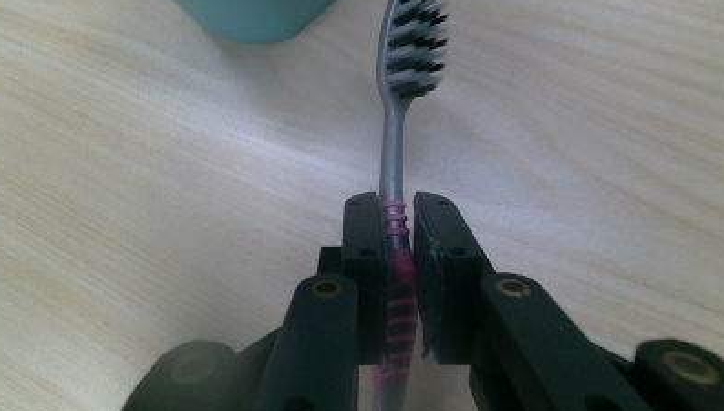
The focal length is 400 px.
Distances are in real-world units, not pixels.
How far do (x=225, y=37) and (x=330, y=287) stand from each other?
121mm

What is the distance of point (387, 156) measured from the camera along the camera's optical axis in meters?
0.107

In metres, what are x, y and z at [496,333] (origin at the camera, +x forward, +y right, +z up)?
(0.065, 0.022, -0.021)

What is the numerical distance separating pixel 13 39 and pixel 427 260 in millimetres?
194

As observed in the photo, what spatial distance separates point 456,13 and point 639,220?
0.096 metres

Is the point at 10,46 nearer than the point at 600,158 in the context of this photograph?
No

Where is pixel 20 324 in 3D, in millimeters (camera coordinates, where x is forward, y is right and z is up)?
(142, -123, -43)

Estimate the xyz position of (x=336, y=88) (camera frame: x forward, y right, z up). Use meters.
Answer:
(0.146, -0.009, 0.043)

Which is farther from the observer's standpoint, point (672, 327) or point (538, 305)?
point (672, 327)

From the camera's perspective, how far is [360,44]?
14.8 centimetres

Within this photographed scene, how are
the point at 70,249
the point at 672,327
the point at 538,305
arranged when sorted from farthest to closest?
the point at 70,249, the point at 672,327, the point at 538,305

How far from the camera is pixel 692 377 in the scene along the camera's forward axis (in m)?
0.053

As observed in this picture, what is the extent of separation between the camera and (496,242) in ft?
0.436

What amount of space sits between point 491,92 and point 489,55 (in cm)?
1.4

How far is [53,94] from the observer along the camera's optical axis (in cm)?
15.6

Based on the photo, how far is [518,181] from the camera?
0.135 m

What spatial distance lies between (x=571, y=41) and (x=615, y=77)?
0.78 inches

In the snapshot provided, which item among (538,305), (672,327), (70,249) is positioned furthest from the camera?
(70,249)

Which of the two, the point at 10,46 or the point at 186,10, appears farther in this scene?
the point at 10,46

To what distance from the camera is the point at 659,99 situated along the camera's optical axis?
0.443 feet

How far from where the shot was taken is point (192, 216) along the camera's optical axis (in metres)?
0.143

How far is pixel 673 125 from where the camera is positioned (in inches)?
5.26

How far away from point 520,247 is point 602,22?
3.41 inches
